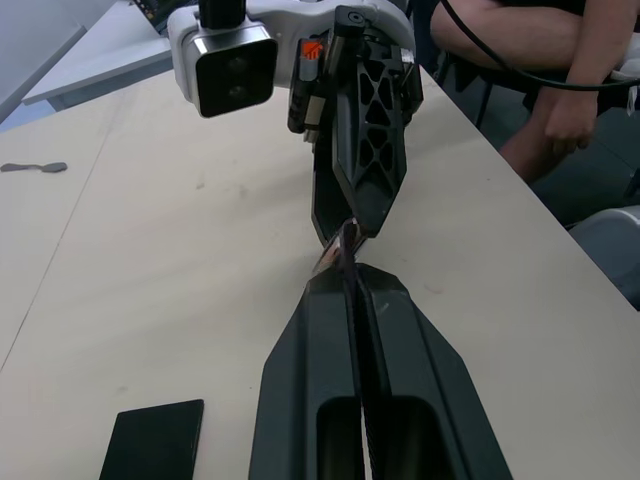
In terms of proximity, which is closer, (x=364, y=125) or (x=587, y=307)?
(x=364, y=125)

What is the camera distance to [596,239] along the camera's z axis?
0.353 meters

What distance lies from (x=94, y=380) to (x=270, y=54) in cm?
24.4

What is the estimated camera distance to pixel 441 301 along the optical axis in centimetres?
23.5

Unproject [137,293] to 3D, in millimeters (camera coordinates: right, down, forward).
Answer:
(-147, 45, 319)

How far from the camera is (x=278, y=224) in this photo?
1.079ft

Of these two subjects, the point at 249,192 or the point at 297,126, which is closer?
the point at 297,126

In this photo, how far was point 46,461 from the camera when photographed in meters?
0.236

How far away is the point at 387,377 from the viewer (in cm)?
6.2

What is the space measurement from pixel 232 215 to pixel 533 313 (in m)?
0.251

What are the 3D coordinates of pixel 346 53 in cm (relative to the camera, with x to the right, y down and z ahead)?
(1.1, -7.3, 15.4)

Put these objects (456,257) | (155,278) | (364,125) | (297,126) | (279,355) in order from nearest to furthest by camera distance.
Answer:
(279,355) < (364,125) < (297,126) < (456,257) < (155,278)

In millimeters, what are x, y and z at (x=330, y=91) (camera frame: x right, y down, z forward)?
(6, -64, 171)

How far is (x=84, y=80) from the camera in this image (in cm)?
101.3

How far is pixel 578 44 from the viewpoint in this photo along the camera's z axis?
742 millimetres

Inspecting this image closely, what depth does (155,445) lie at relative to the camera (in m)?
0.219

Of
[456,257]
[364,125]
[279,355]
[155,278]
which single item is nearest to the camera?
[279,355]

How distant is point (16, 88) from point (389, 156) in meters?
1.266

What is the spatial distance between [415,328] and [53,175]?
0.625 metres

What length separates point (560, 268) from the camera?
0.230 m

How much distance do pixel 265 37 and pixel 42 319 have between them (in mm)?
310

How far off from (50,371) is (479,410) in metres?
0.326

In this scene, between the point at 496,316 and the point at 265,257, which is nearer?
the point at 496,316
